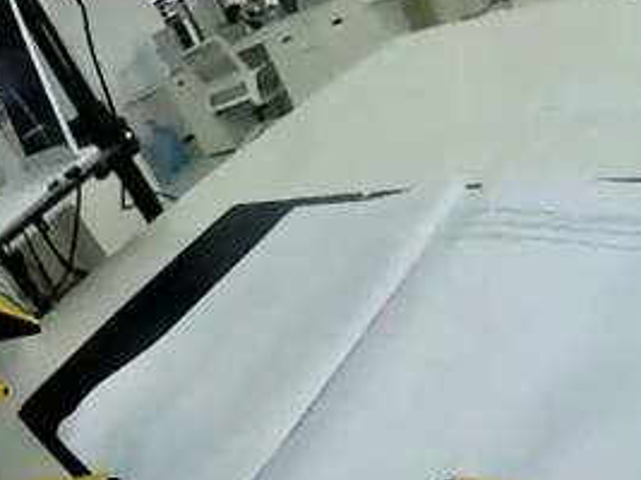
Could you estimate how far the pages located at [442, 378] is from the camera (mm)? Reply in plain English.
The pages located at [442, 378] lies at roughly 219 millimeters from the camera.
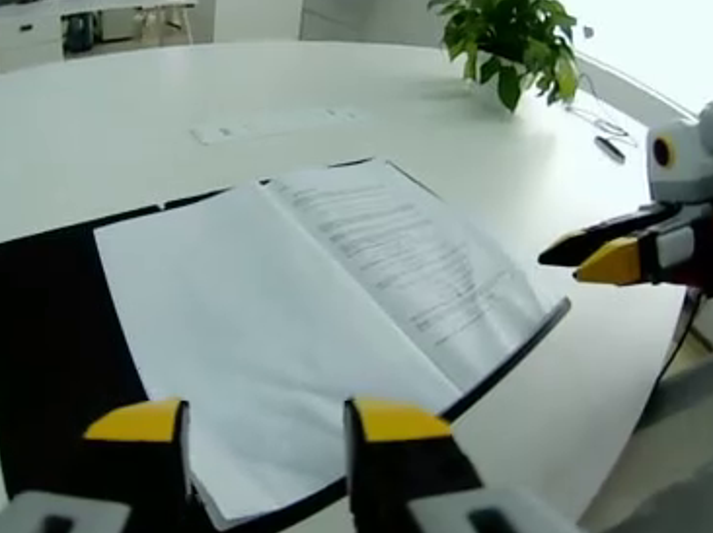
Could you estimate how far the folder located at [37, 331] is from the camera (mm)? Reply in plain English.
The folder located at [37, 331] lies at roughly 233 millimeters from the camera.
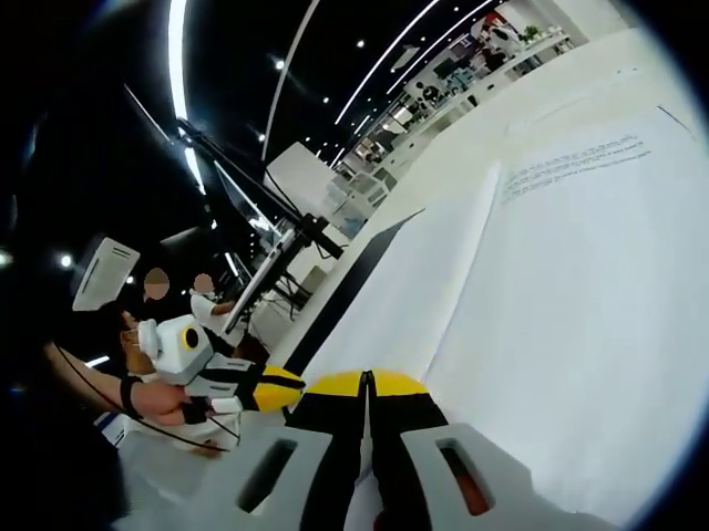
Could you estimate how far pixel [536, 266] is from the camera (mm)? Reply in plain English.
Pixel [536, 266] lies at roughly 99 millimeters from the camera.
